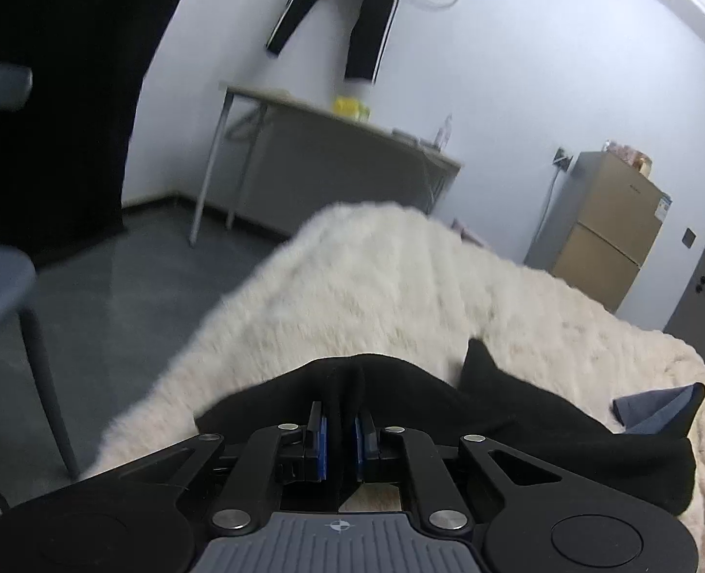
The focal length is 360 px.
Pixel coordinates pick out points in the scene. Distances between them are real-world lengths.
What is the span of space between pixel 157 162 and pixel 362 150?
3.474ft

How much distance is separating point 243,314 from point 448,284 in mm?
341

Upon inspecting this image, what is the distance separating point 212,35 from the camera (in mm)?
1484

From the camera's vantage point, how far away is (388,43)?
1.460 meters

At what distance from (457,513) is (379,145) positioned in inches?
68.37

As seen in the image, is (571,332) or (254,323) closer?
(254,323)

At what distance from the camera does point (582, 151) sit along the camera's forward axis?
4.710ft

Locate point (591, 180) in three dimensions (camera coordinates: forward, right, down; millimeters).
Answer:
(1189, 946, -449)

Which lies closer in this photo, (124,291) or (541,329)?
(541,329)

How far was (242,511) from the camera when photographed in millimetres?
57

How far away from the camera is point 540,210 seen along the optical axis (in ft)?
5.165

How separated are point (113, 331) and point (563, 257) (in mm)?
1582

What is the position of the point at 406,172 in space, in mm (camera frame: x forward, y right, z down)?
(1656, 252, -541)

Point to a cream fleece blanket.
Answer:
(376, 284)

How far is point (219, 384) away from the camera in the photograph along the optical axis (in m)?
0.225

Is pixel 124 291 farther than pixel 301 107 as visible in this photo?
No

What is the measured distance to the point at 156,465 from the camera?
0.072 metres

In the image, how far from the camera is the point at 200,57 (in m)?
1.511
